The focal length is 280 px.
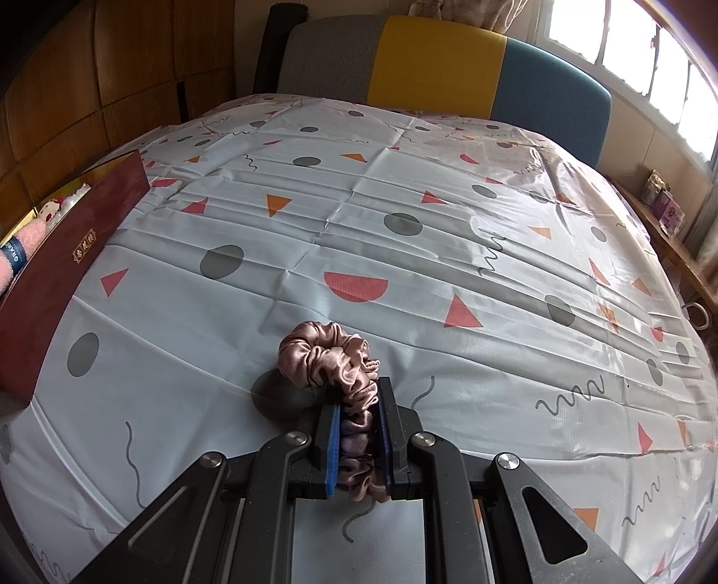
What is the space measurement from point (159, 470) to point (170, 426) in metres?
0.023

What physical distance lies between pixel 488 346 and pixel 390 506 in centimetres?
10.2

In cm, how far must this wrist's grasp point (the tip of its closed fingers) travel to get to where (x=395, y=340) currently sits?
3.2

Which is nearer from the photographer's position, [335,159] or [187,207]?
[187,207]

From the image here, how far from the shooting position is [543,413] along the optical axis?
0.120m

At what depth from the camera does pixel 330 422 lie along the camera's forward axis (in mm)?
87

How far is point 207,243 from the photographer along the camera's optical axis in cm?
17.3

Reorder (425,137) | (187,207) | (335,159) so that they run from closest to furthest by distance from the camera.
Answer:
1. (187,207)
2. (335,159)
3. (425,137)

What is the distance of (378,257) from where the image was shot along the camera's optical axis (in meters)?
0.180

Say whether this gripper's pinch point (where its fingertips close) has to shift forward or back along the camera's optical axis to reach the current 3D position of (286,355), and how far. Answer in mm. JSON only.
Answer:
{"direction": "back", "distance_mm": 23}

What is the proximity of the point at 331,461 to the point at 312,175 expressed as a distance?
25.4cm

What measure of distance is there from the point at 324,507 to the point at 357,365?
6.0 centimetres

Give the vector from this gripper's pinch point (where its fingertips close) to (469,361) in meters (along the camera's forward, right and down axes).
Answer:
(0.009, 0.059, -0.011)

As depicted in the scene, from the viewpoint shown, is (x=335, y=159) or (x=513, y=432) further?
(x=335, y=159)

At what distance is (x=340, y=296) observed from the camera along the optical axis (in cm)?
15.6

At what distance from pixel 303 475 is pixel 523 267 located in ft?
0.698

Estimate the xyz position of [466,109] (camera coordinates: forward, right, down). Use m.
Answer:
(0.593, 0.319, -0.593)

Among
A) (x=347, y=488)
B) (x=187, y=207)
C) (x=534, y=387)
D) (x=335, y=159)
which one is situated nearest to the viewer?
(x=347, y=488)

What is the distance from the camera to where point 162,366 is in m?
0.115

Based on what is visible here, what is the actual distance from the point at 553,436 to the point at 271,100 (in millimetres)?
832

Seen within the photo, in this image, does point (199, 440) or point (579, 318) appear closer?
point (199, 440)

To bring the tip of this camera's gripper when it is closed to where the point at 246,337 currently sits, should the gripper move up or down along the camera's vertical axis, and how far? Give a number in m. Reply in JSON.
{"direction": "up", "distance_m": 0.024}

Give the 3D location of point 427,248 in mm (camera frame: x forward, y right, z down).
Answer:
(191, 51, -47)

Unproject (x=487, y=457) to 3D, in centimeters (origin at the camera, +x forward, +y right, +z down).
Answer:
(10.6, 6.1, 6.7)

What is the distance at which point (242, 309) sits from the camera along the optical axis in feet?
0.471

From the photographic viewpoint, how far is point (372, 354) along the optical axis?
136mm

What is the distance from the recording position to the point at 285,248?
0.177 meters
